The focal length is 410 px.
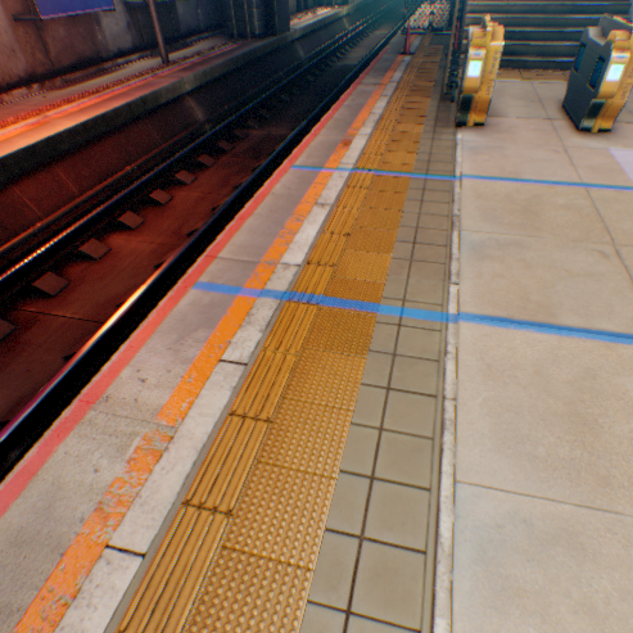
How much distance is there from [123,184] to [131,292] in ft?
13.9

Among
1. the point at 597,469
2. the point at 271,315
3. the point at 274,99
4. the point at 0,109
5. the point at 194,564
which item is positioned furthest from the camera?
the point at 274,99

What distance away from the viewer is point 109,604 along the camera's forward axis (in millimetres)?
1874

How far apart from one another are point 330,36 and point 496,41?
66.8 ft

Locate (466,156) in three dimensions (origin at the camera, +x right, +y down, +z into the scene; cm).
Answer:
(224, -237, 622)

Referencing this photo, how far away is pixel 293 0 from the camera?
23158mm

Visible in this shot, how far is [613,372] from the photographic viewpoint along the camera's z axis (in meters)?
2.82

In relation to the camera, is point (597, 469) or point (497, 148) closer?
point (597, 469)

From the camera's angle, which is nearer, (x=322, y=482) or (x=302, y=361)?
(x=322, y=482)

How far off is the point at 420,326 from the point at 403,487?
4.67 ft

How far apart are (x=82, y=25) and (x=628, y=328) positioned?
556 inches

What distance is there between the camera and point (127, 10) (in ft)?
42.3

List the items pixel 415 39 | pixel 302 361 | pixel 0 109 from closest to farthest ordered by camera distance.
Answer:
pixel 302 361 < pixel 0 109 < pixel 415 39

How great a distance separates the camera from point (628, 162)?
585 cm

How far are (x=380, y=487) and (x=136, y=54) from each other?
15537 mm

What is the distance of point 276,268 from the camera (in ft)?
13.3

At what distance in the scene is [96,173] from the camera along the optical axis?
28.0ft

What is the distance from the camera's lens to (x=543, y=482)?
87.2 inches

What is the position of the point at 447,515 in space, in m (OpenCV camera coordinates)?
(0.70, 1.07, 2.12)

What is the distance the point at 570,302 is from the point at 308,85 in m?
15.4

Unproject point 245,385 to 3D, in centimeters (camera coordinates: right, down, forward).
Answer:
(-49, 50, 287)

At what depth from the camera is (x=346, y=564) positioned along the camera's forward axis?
6.43 feet

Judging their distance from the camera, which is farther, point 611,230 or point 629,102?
point 629,102
